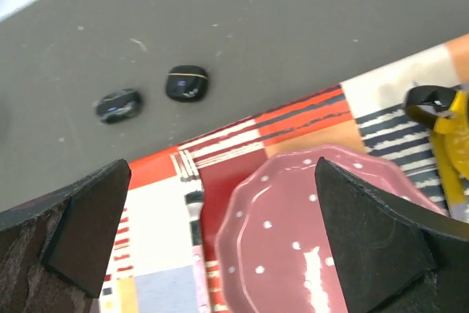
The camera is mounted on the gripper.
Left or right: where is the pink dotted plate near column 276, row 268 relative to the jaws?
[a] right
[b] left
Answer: a
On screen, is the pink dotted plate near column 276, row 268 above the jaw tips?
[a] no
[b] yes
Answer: a
